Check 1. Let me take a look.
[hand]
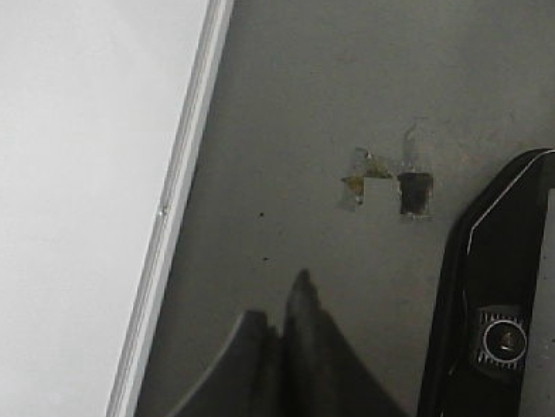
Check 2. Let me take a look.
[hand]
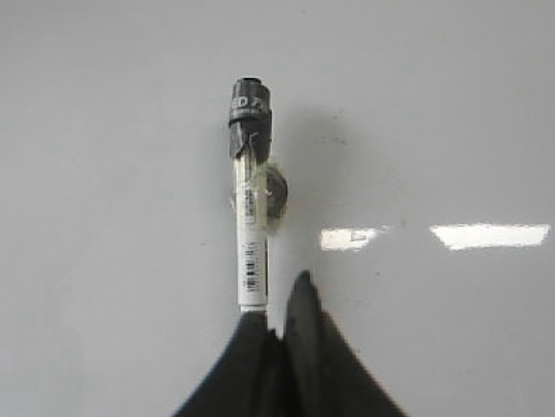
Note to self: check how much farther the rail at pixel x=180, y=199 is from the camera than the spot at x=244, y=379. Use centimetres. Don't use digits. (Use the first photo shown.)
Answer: Twenty-nine centimetres
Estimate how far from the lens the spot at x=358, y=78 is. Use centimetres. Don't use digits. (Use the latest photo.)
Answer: Thirty-seven centimetres
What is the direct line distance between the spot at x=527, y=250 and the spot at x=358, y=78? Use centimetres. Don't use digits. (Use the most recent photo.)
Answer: Thirteen centimetres
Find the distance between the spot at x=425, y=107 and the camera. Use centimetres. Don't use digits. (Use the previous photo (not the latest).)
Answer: One hundred six centimetres
